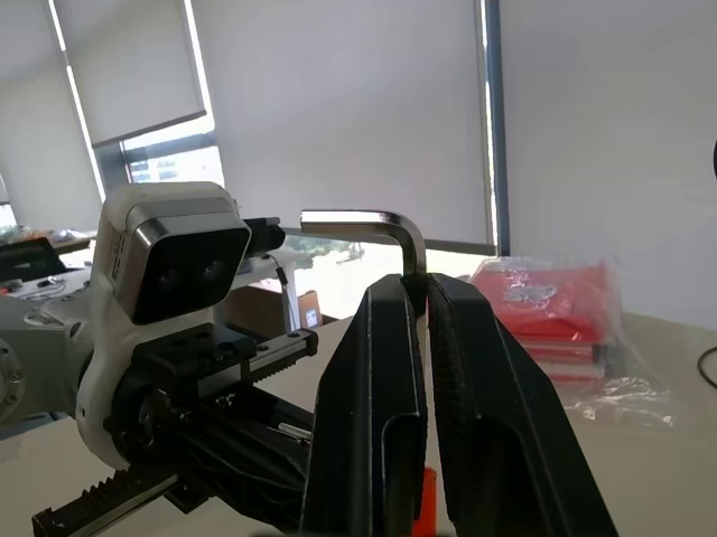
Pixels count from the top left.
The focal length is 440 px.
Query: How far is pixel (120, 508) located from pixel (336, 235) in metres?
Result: 0.106 m
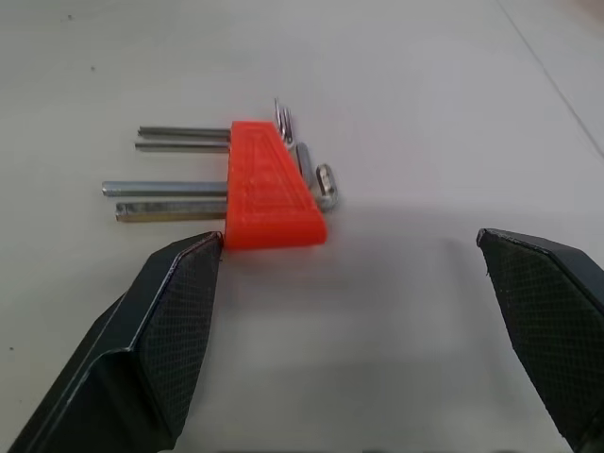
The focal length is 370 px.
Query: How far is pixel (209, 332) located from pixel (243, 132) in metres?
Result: 0.063 m
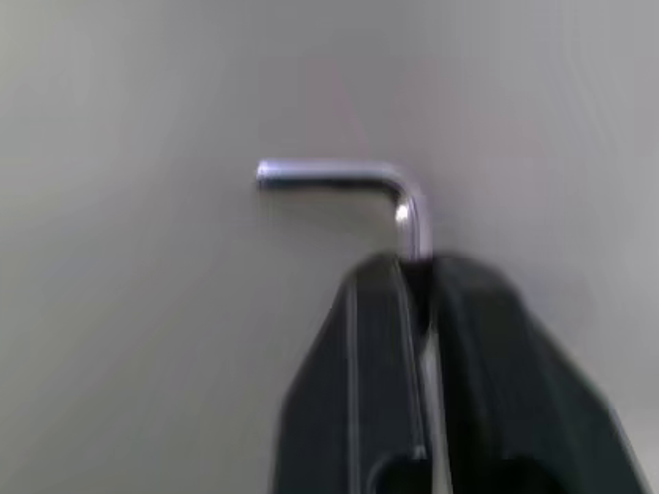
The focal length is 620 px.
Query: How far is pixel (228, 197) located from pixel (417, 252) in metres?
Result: 0.032 m
